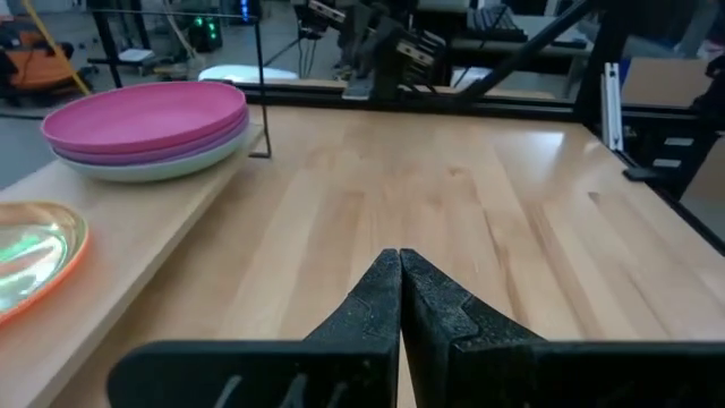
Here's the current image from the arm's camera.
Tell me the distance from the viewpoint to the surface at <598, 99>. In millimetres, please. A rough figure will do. 627 mm
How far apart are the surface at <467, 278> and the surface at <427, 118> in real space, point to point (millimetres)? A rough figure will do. 398 mm
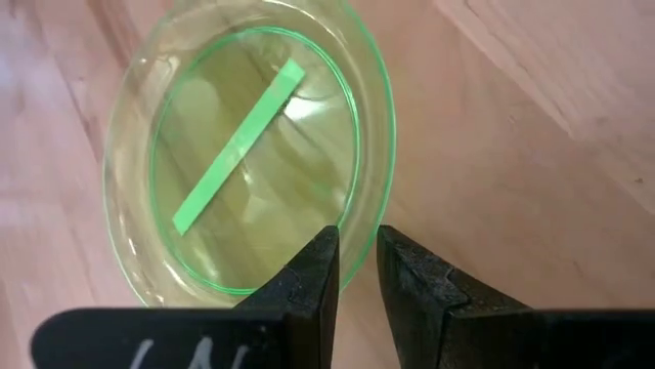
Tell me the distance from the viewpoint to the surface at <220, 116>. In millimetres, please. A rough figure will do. 158 mm
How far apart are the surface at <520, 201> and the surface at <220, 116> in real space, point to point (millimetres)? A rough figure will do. 130 mm
